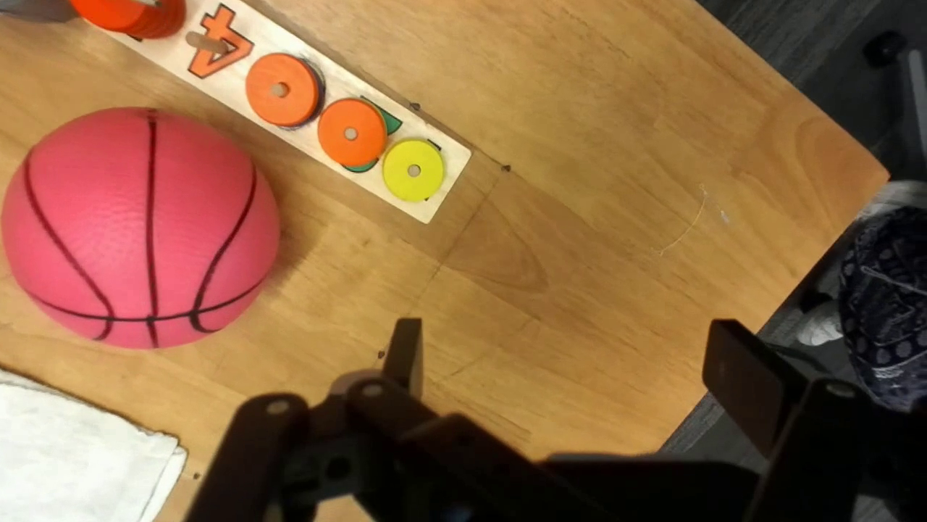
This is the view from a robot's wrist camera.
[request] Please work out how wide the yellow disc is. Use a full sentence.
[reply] The estimated width of the yellow disc is 1.4 inches.
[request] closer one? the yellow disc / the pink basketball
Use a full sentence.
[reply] Between the yellow disc and the pink basketball, the lens is nearest to the pink basketball.
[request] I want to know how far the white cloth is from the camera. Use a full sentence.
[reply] The white cloth is at a depth of 14.3 inches.
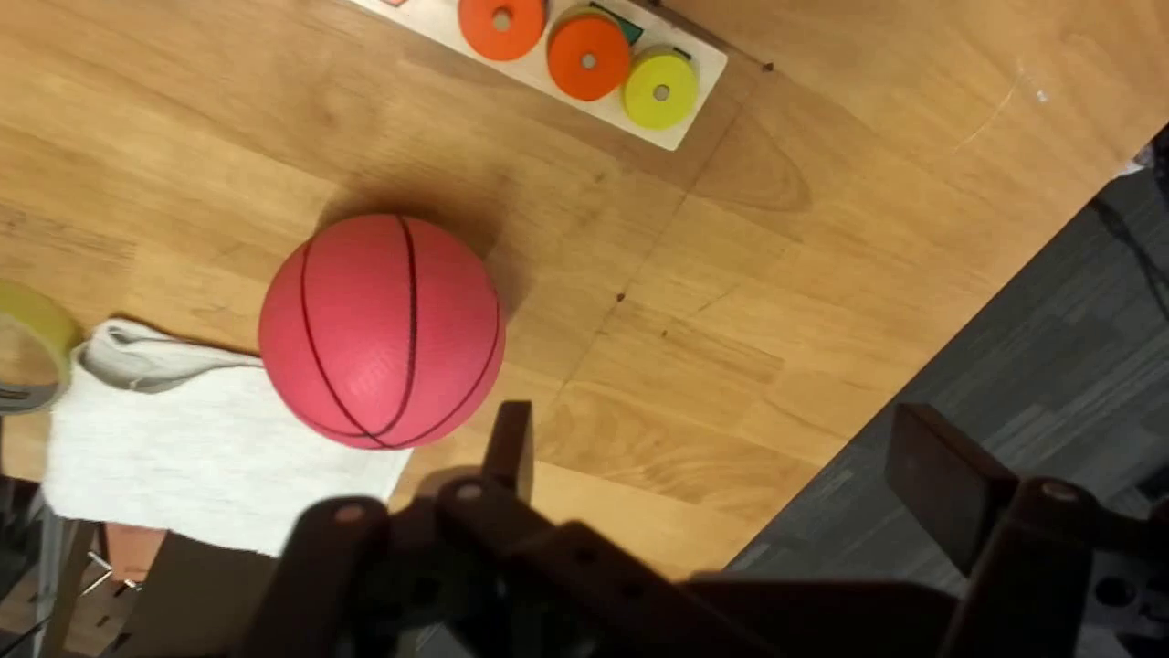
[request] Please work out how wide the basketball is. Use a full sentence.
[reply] The estimated width of the basketball is 4.5 inches.
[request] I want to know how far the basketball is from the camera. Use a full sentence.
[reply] The basketball is at a depth of 11.6 inches.
